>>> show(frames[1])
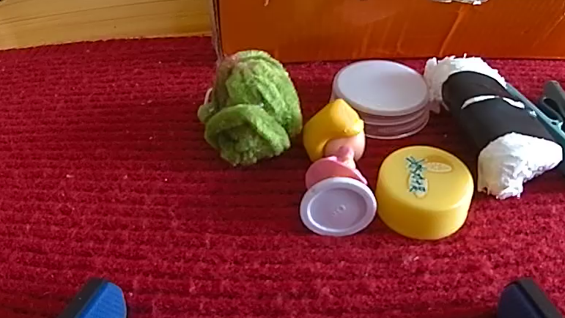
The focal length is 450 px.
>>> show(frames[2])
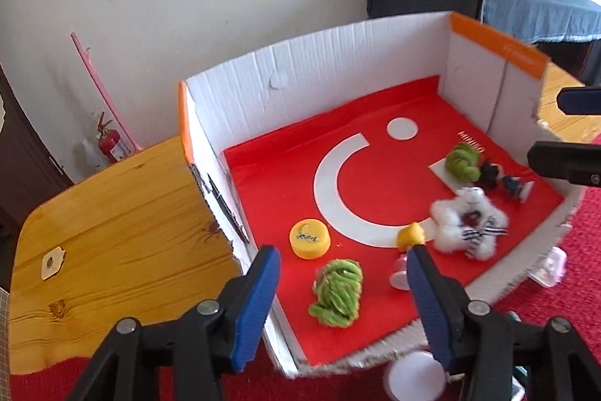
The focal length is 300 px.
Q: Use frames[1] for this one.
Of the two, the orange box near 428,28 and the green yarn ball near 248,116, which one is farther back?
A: The orange box
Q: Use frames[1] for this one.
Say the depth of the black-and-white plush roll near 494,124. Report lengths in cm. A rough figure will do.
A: Around 14 centimeters
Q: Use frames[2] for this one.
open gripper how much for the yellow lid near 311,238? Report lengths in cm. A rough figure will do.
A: Around 3 centimeters
